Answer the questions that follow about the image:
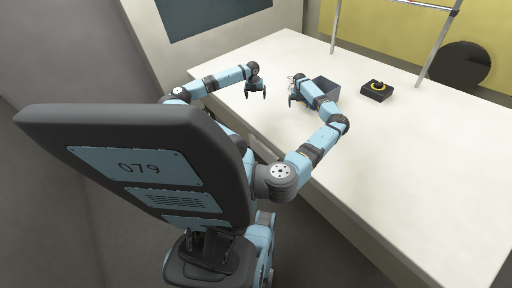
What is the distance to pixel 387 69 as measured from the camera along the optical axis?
169.1cm

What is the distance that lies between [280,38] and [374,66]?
960 millimetres

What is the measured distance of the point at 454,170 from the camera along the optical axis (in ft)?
3.501

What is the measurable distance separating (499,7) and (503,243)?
1753 mm

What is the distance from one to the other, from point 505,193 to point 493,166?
14.9cm

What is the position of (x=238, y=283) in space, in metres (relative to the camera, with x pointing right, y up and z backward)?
(-0.065, -0.518, -0.828)

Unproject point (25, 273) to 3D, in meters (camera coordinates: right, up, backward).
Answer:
(-1.128, -0.634, -1.092)

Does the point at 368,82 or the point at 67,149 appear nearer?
the point at 67,149

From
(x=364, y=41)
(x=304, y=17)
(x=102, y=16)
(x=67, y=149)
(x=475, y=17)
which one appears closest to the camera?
(x=67, y=149)

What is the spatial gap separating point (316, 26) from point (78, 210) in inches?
133.44

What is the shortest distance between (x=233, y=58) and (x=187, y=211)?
167.5 cm

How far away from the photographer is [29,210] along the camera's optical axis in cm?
137.5

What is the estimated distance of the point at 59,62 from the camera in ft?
6.480

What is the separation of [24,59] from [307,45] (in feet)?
7.890

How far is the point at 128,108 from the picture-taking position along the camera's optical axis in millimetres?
370

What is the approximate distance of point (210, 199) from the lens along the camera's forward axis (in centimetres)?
59.0

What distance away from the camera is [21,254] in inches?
44.67

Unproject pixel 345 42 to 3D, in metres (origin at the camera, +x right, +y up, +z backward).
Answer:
(1.125, 1.275, -2.804)

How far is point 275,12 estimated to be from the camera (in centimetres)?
267.5

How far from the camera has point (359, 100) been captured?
1.481 metres

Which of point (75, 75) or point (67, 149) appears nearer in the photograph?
point (67, 149)

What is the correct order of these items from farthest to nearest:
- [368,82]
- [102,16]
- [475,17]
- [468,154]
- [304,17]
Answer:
1. [304,17]
2. [102,16]
3. [475,17]
4. [368,82]
5. [468,154]

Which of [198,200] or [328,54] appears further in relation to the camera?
[328,54]
